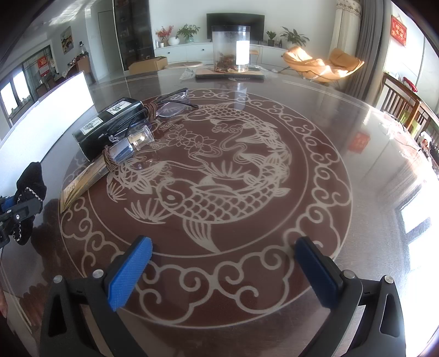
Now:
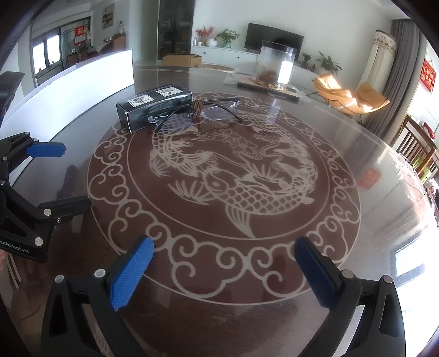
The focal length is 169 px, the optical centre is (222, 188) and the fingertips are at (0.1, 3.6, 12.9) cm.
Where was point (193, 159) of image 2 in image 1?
[146, 174]
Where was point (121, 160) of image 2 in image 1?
[83, 191]
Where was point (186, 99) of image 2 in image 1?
[138, 109]
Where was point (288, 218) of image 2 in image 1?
[258, 220]
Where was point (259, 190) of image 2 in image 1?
[220, 193]
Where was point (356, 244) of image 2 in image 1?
[350, 230]
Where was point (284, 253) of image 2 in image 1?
[258, 263]
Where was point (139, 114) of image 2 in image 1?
[91, 140]
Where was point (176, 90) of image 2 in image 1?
[126, 103]
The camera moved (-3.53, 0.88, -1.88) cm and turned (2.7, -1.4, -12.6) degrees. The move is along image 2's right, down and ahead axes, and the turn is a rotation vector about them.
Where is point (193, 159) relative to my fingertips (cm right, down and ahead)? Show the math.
Same point in image 1: (146, 174)
Lens distortion: too large to triangulate
Depth by eye ≈ 17.5 cm
Right of the camera = (x − centre x) × depth / focal length = (193 − 222) × 17.5 / 169 = -3.0 cm
Down from the camera = (y − centre y) × depth / focal length = (159 − 188) × 17.5 / 169 = -3.0 cm
From the fingertips = (right, down, depth) − fingertips = (-3.0, -3.0, 17.5) − (0.1, 3.6, 12.9) = (-3.1, -6.6, 4.6) cm
Between the fingers? no
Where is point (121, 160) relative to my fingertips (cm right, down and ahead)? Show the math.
Same point in image 1: (83, 191)
Lens distortion: too large to triangulate
Depth by eye ≈ 16.3 cm
Right of the camera ≈ -11.2 cm
Down from the camera ≈ -3.2 cm
From the fingertips = (right, down, depth) − fingertips = (-11.2, -3.2, 16.3) − (0.1, 3.6, 12.9) = (-11.3, -6.8, 3.4) cm
Between the fingers? no
